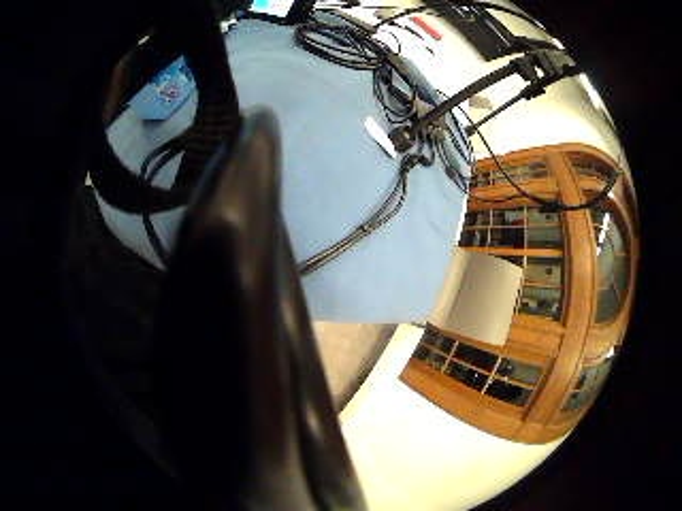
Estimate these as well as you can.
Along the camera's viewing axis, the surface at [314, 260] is 14 centimeters out.
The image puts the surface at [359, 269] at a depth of 17 centimeters.
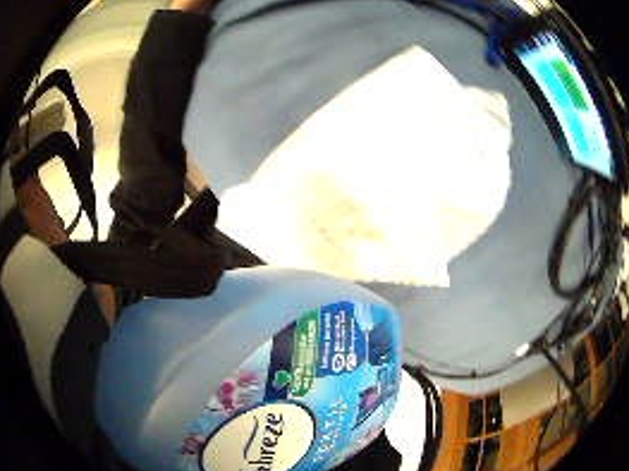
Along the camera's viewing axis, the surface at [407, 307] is 20 centimeters out.
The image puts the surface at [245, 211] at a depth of 20 centimeters.
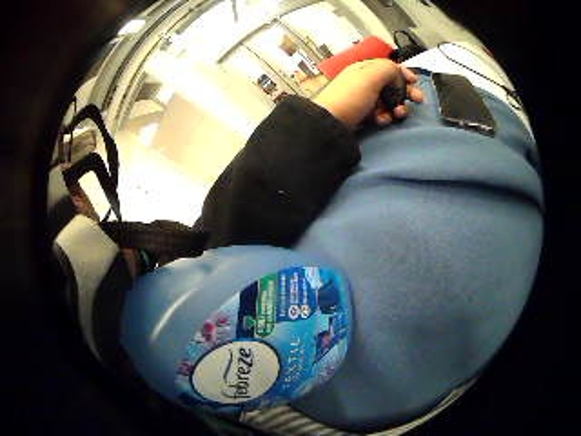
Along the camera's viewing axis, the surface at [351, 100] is 13 centimeters out.
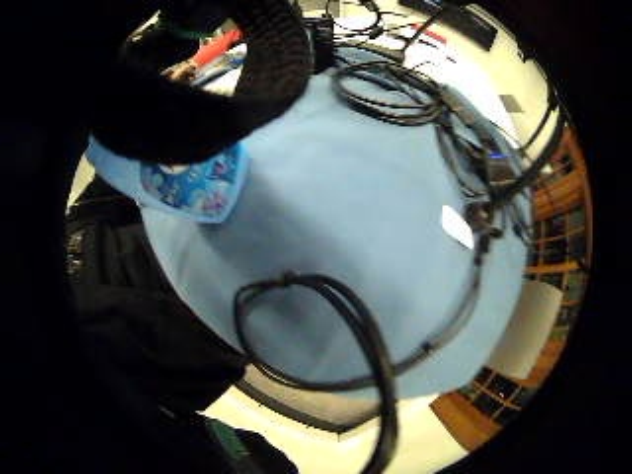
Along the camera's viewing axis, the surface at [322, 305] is 12 centimeters out.
